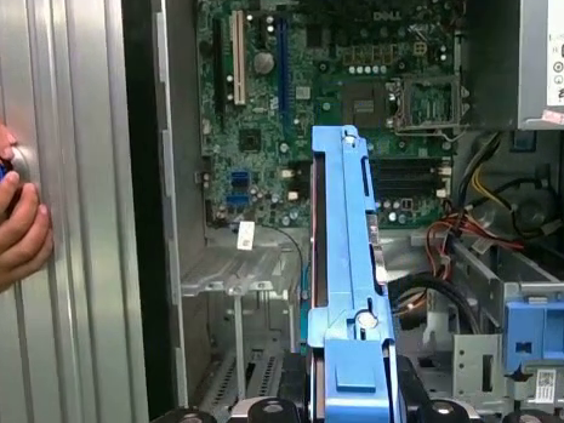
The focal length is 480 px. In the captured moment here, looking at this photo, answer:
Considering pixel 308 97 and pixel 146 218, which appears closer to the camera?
pixel 146 218

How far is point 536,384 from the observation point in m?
0.33

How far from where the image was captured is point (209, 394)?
0.43 metres

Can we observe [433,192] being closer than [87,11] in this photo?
Yes

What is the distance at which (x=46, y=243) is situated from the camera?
52.3 centimetres

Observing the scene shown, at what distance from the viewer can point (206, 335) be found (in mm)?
497

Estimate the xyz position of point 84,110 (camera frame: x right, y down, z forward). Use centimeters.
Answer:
(-20.3, -10.4, 50.5)

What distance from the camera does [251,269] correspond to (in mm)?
399

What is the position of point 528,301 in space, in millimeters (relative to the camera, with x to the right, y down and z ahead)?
(169, 62, 319)

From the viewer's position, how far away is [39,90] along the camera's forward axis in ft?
1.67

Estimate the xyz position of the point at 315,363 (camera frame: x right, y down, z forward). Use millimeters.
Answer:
(10, 42, 135)

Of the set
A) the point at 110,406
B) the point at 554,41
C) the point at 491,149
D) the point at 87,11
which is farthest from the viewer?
the point at 110,406

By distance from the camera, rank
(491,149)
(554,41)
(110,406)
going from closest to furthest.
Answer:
(554,41) < (491,149) < (110,406)

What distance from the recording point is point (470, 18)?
0.41m

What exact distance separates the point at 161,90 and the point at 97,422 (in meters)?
0.42

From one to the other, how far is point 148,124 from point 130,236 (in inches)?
9.14

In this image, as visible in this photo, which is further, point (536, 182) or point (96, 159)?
point (96, 159)

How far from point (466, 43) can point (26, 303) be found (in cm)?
53.3

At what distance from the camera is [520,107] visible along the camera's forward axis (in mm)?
305

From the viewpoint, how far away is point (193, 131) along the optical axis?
0.46 m

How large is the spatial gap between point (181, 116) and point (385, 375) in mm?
342

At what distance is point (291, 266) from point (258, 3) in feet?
0.81

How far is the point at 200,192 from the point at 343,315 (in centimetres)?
34.9
